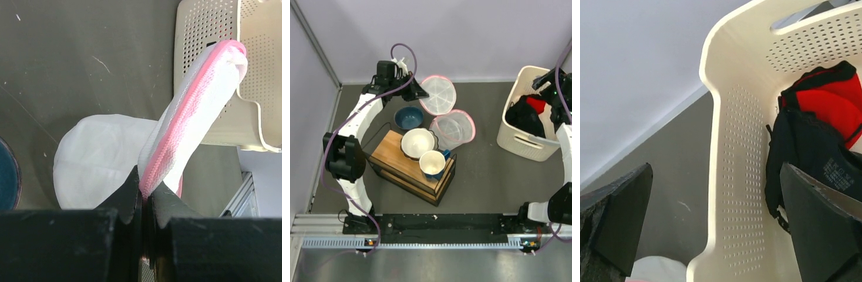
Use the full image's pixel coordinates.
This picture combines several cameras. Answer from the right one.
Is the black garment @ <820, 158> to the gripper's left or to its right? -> Right, I think.
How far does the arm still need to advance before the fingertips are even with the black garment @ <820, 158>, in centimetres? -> That'd be 12.2 cm.
